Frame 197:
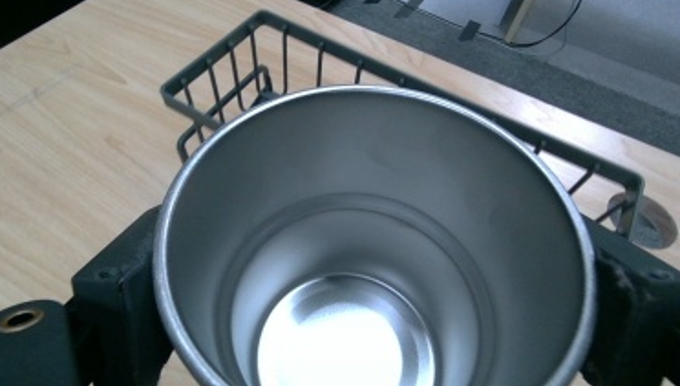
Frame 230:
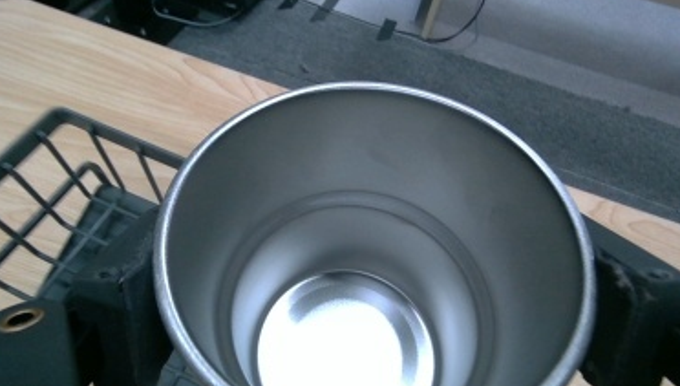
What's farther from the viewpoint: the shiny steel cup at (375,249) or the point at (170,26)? The point at (170,26) sits farther back.
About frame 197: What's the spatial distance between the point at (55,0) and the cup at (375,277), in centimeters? 107.4 cm
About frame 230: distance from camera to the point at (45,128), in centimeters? That's 17.8 cm.
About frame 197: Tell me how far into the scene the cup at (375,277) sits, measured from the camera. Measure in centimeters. Close to 11.7 cm.
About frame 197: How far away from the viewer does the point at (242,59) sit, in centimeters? Around 37.3 cm.
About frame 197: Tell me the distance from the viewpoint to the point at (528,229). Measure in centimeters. The depth is 8.1 cm.
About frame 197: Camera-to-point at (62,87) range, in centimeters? The point at (62,87) sits about 33.8 cm away.
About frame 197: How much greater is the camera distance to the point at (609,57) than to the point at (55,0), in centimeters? I'd say 56.8 cm.
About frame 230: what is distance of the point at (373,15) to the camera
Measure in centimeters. Roughly 147.9 cm.
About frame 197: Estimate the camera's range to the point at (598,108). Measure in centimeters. About 130.4 cm.
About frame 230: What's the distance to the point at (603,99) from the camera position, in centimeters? 137.4 cm.
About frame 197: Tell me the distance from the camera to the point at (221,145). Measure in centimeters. About 7.8 cm from the camera.
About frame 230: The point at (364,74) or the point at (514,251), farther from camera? The point at (364,74) is the more distant one.
